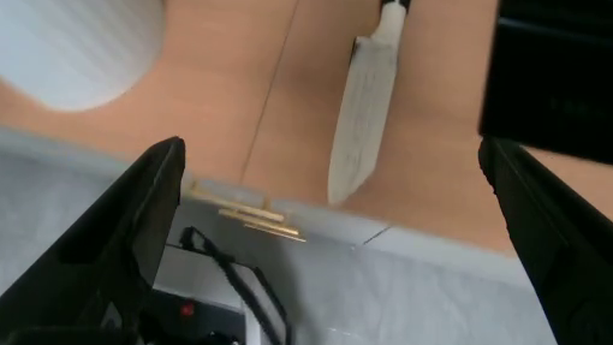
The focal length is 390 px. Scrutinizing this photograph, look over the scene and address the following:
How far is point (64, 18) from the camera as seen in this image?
276mm

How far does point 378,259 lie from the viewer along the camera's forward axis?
107.0 centimetres

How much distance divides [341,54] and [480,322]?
3.036 feet

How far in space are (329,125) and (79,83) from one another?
0.22 metres

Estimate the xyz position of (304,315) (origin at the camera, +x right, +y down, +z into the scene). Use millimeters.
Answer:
(-4, 385, 1072)

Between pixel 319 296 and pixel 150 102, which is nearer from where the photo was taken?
pixel 150 102

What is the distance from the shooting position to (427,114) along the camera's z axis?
35.8 centimetres

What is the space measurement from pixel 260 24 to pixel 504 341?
1024 mm

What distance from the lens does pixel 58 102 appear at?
1.142 feet

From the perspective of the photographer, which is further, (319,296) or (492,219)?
(319,296)

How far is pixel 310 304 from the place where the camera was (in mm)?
1074

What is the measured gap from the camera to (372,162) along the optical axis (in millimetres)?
343

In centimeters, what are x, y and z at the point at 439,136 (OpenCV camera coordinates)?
(12.0, -3.3, 35.2)

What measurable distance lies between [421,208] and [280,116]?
150 millimetres

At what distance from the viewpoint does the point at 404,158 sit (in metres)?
0.35

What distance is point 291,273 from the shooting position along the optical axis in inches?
42.54

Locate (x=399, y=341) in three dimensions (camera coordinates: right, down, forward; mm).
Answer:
(245, 444, 1043)

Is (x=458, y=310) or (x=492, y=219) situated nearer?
(x=492, y=219)

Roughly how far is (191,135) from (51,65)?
0.12 meters

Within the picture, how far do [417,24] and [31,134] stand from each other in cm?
39.0

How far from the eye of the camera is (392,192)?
1.109 feet
